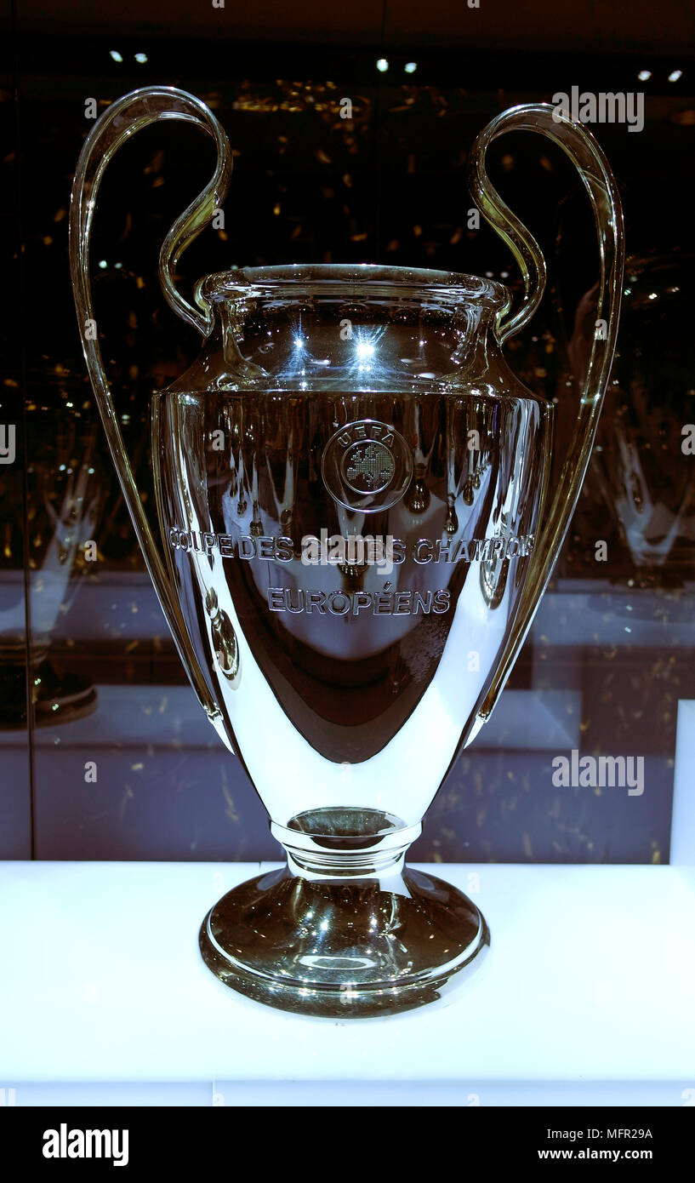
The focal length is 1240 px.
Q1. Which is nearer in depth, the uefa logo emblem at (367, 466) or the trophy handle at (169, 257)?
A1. The uefa logo emblem

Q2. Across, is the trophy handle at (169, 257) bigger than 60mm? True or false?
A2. True

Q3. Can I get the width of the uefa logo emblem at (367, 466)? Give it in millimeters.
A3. 69mm

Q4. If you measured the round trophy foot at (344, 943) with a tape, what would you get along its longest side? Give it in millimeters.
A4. 242mm

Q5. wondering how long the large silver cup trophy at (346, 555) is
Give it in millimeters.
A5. 716mm

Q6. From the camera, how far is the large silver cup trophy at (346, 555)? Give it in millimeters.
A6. 930mm

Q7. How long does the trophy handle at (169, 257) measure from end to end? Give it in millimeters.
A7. 526mm

